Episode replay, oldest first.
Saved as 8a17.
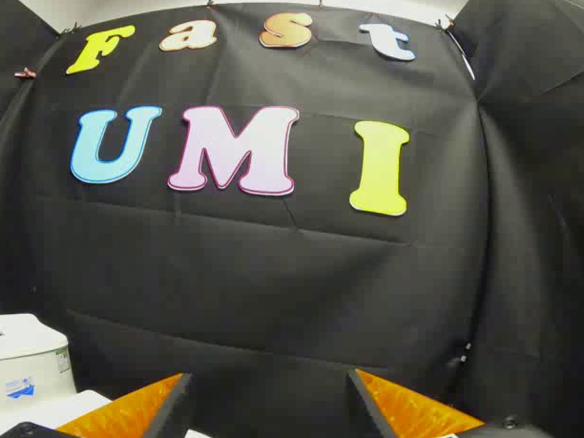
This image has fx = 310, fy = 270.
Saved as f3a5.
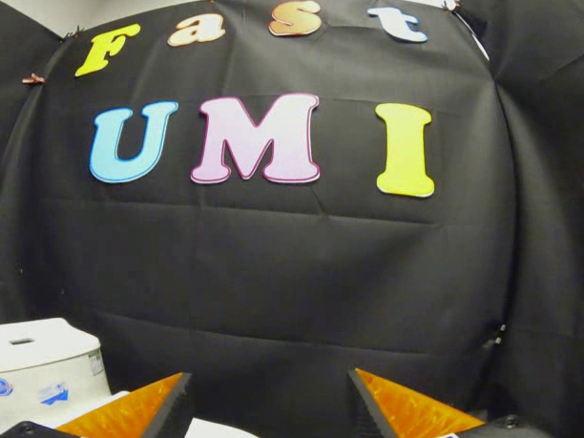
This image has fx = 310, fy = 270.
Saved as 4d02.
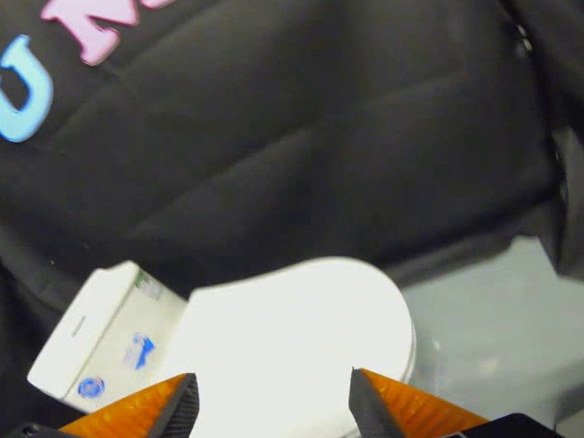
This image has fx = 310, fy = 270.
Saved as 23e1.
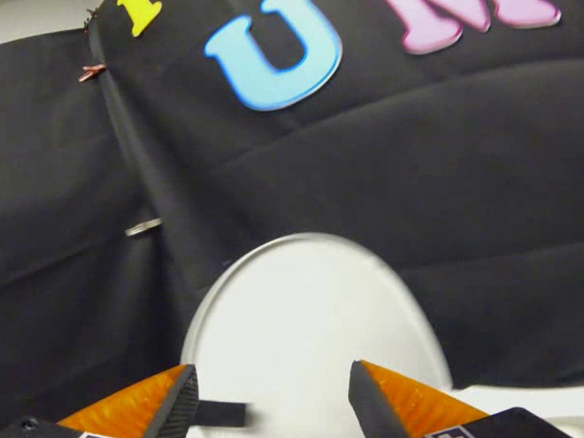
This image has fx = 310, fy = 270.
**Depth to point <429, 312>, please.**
The camera is 25.2 in from point <429, 312>.

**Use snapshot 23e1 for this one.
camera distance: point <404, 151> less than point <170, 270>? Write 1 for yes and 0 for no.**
1

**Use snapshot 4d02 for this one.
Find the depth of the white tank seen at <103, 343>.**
Looks like 17.1 in.

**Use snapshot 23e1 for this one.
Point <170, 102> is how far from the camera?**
Roughly 34.1 in from the viewpoint.

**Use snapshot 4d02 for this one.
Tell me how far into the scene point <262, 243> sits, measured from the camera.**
30.8 in or so.

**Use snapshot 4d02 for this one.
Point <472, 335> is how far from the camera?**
I'd say 20.7 in.

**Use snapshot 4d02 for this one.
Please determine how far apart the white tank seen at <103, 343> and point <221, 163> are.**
Best guess: 18.7 in.

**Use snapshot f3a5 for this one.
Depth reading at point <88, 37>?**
That's 42.5 in.

